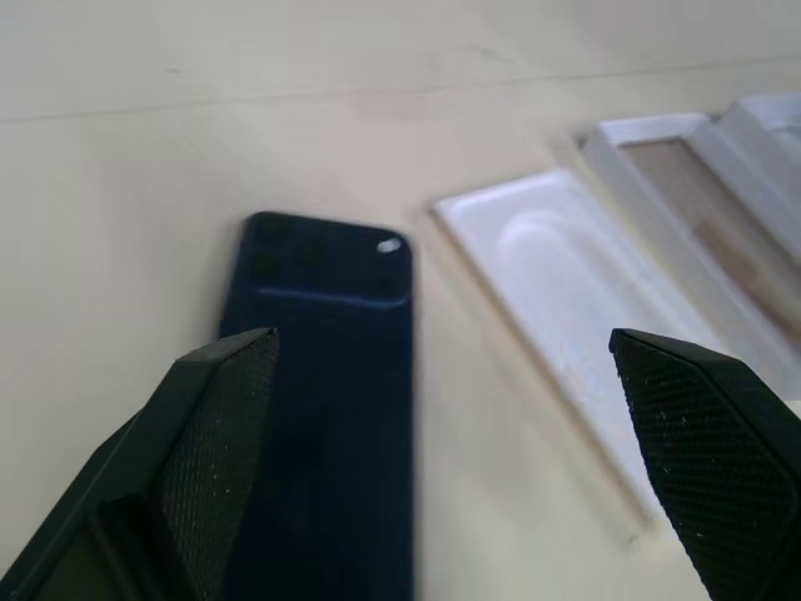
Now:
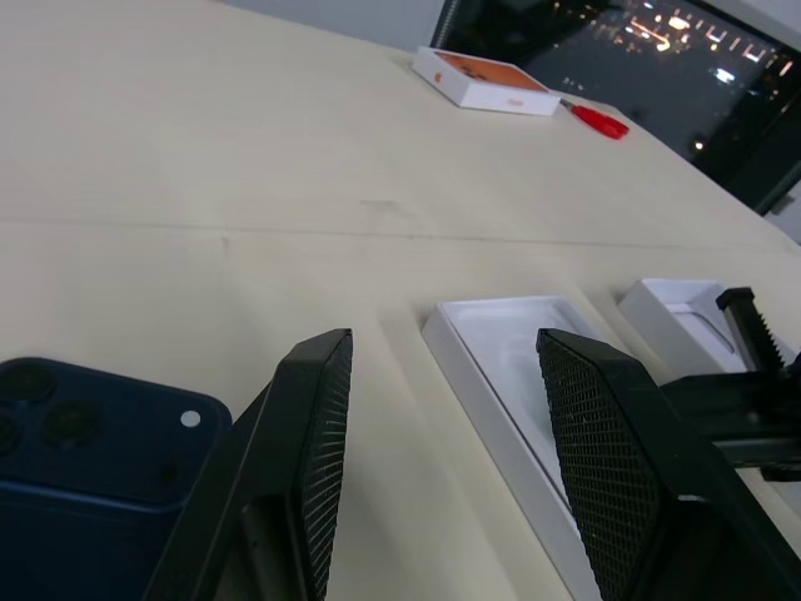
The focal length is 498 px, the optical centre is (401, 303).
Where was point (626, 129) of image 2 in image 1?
out of view
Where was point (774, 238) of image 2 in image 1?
out of view
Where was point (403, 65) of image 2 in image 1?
out of view
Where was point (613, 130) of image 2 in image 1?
out of view
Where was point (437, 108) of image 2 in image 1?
out of view
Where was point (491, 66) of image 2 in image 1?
out of view
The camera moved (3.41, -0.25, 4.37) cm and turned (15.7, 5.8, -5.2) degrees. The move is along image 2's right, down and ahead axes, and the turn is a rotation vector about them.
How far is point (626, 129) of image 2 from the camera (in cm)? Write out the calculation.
Match in image 1: out of view, so can't triangulate
Depth by eye ≈ 69.7 cm
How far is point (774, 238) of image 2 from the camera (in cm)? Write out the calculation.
Match in image 1: out of view, so can't triangulate
Depth by eye ≈ 59.7 cm
